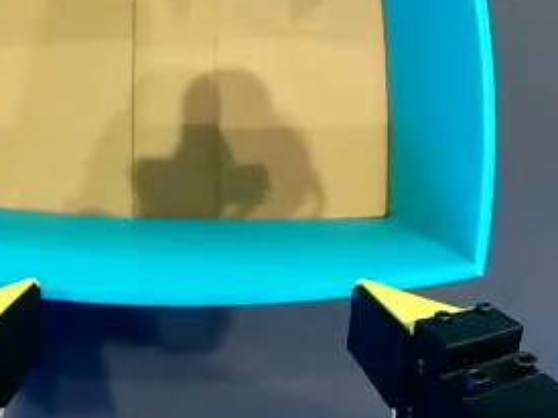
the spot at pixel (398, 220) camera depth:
34.8cm
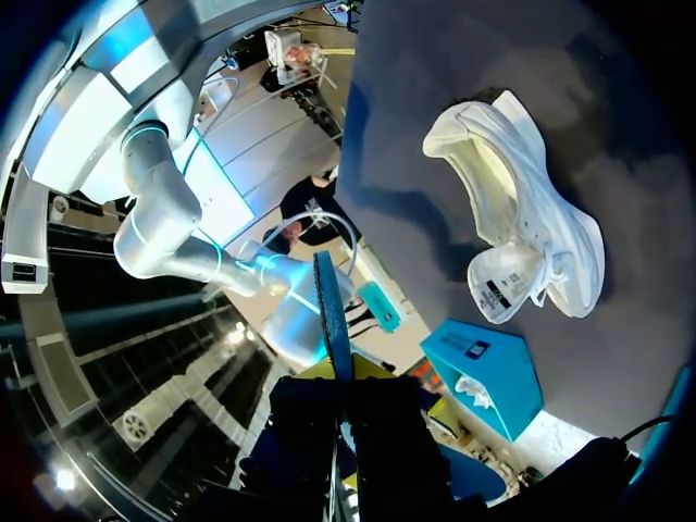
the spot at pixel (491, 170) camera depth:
21.3cm
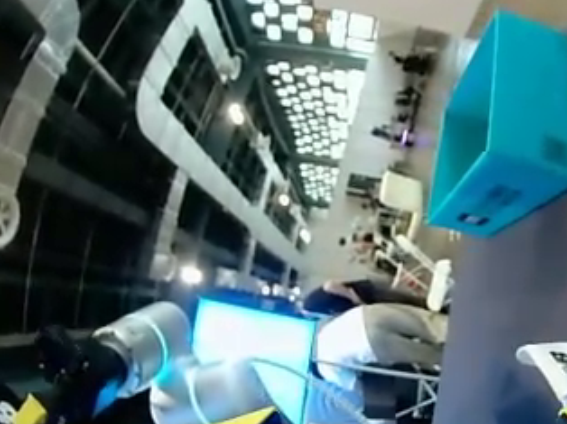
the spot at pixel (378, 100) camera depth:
667.7cm
